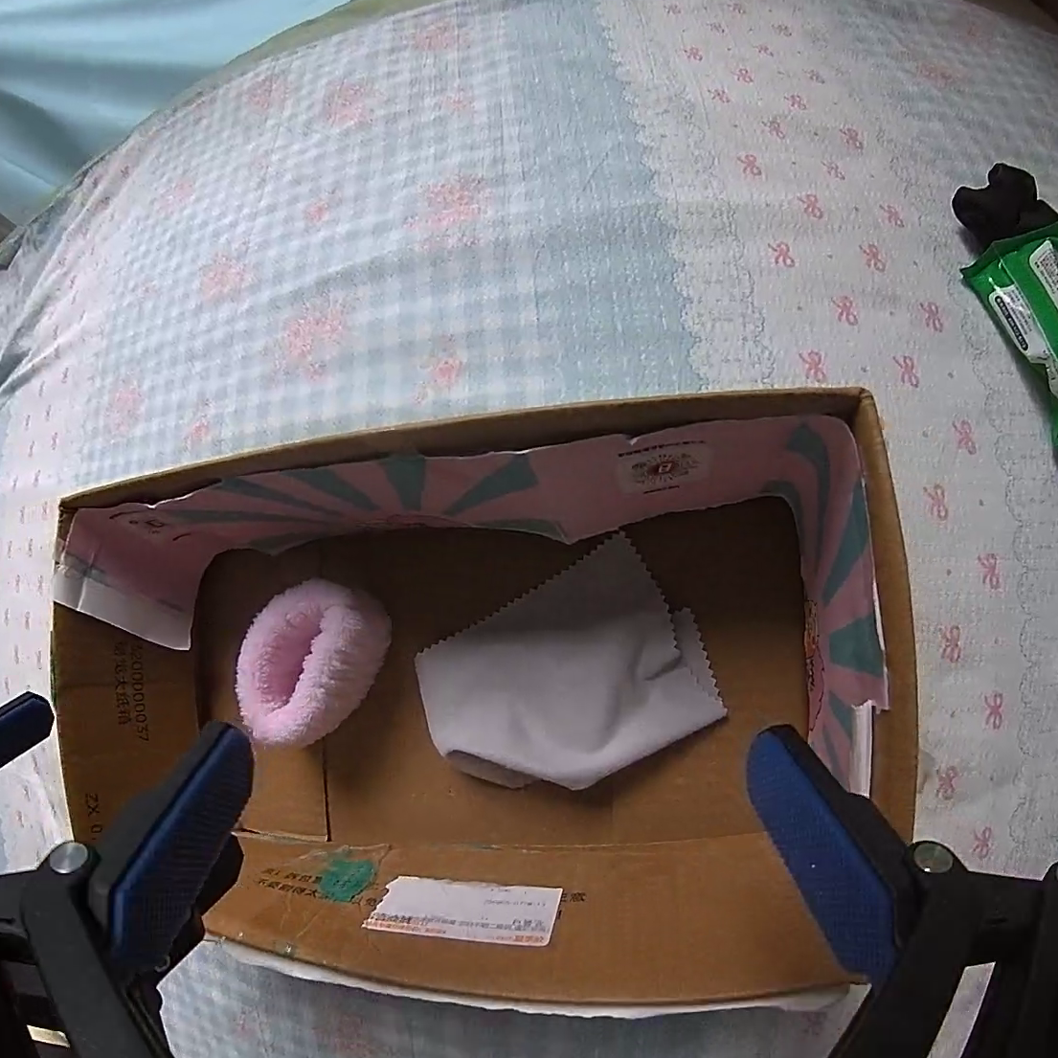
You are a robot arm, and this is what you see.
the pink scrunchie at (310, 659)_width: 0.056 m.
the cardboard box at (683, 905) distance from viewpoint: 0.165 m.
lens-to-pink scrunchie at (310, 659) distance: 0.226 m.
